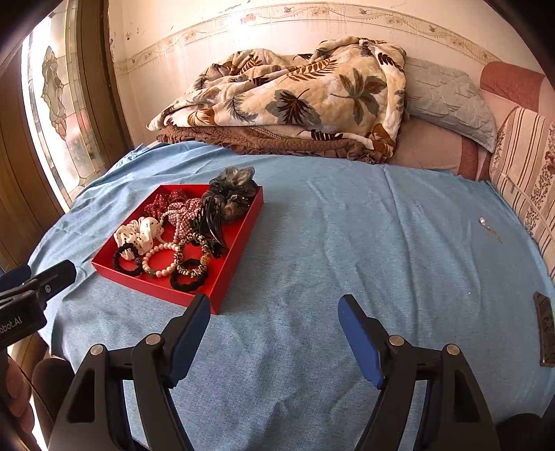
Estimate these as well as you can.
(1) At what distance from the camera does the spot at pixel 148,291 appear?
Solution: Roughly 9.5in.
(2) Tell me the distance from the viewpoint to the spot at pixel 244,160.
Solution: Roughly 22.3in.
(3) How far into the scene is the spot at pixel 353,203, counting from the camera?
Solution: Roughly 14.8in from the viewpoint.
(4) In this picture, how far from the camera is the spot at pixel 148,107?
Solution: Estimated at 35.6in.
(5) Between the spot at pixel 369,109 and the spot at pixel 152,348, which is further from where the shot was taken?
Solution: The spot at pixel 369,109 is further away.
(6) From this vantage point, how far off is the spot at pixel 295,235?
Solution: Its depth is about 12.9in.
